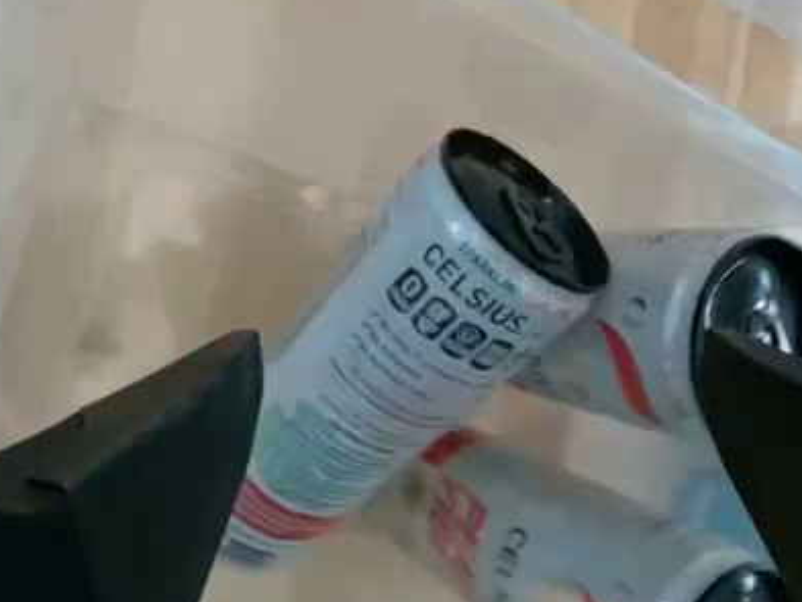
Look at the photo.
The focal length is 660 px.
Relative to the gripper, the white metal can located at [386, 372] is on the left.
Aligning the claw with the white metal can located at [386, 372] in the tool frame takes 2.0 centimetres to the left and 3.3 centimetres down.
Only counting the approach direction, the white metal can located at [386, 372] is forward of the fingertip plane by 5.4 centimetres.
